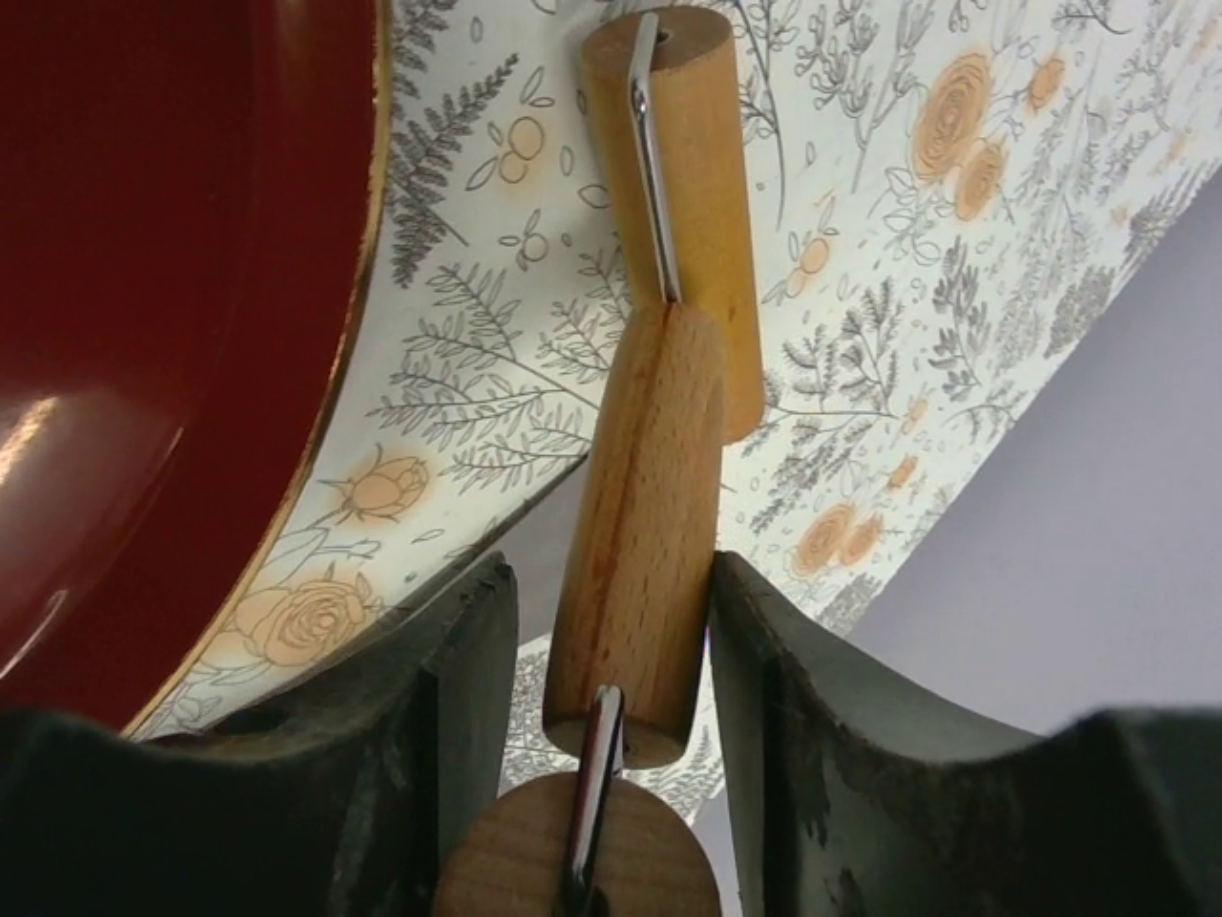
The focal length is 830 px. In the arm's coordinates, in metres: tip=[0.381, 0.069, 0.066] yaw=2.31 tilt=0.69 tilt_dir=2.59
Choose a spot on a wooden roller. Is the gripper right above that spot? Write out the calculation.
Wooden roller: at (682, 400)
Where the gripper would land: (434, 403)
Gap right in the image ≈ 0.022 m
Gap up in the image ≈ 0.023 m
Image right, in the arm's axes = (cos(yaw), sin(yaw)) = (cos(2.31), sin(2.31)) = (-0.674, 0.739)
Image up, in the arm's axes = (-sin(yaw), cos(yaw)) = (-0.739, -0.674)
Move = gap right × image right + gap up × image up = 0.022 × (-0.674, 0.739) + 0.023 × (-0.739, -0.674) = (-0.032, 0.001) m
Target = tip + move = (0.381, 0.069) + (-0.032, 0.001) = (0.349, 0.070) m
Distance to move = √((-0.032)² + 0.001²) = 0.032 m
Lined up (within 0.02 m)? 0.032 ≥ 0.02, so no
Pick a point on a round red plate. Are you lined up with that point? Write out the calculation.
Round red plate: at (86, 163)
Where the gripper would land: (434, 403)
Gap right in the image ≈ -0.049 m
Gap up in the image ≈ 0.068 m
Image right, in the arm's axes = (cos(yaw), sin(yaw)) = (cos(2.31), sin(2.31)) = (-0.674, 0.739)
Image up, in the arm's axes = (-sin(yaw), cos(yaw)) = (-0.739, -0.674)
Move = gap right × image right + gap up × image up = -0.049 × (-0.674, 0.739) + 0.068 × (-0.739, -0.674) = (-0.017, -0.082) m
Target = tip + move = (0.381, 0.069) + (-0.017, -0.082) = (0.364, -0.013) m
Distance to move = √((-0.017)² + (-0.082)²) = 0.084 m
Lined up (within 0.02 m)? 0.084 ≥ 0.02, so no
